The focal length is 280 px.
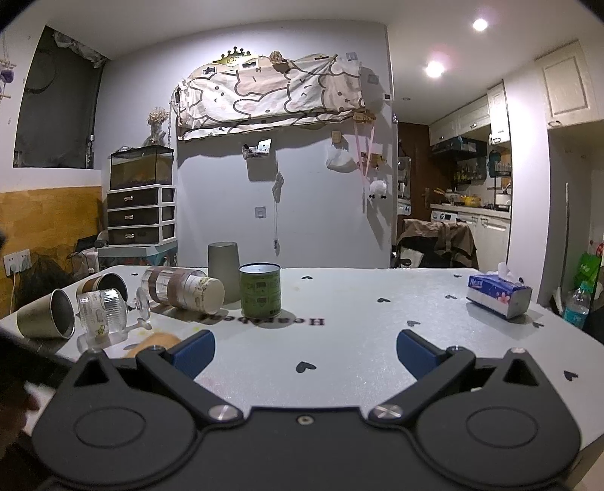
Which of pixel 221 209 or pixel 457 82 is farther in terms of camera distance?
pixel 457 82

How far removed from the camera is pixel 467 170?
2.948 meters

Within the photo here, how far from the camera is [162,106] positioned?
1249mm

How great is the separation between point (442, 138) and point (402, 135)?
0.567 metres

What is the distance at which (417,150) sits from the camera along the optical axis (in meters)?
3.243

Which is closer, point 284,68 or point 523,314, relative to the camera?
point 523,314

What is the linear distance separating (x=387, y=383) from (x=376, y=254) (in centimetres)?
115.2

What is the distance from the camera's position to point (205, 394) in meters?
0.063

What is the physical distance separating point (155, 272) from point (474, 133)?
2.962 meters

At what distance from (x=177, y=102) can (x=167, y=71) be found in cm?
26.5

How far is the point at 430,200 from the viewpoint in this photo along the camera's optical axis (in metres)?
3.313

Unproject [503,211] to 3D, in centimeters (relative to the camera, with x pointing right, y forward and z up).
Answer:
(154.1, 180.9, 40.1)

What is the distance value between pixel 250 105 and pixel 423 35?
1142mm

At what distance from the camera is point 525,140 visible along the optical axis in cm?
136.6

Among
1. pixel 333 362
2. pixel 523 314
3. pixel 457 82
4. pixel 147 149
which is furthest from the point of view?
pixel 457 82

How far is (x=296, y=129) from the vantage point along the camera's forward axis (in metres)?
1.281

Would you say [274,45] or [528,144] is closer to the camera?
[274,45]

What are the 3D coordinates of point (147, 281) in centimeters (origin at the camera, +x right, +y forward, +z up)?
(-31.6, 49.0, -3.8)

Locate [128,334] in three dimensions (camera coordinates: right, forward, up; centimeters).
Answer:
(-29.8, 38.6, -12.0)

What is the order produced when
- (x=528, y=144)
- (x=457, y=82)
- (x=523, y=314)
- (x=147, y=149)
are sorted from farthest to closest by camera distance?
(x=457, y=82) > (x=528, y=144) > (x=147, y=149) > (x=523, y=314)

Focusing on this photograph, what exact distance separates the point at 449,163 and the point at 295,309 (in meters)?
3.577

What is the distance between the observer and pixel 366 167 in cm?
130.2

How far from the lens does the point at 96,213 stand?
4.317ft
